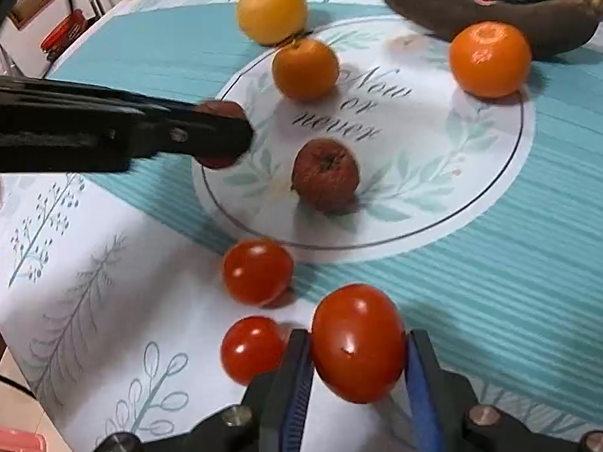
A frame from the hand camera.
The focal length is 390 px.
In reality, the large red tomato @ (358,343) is one inch wide.
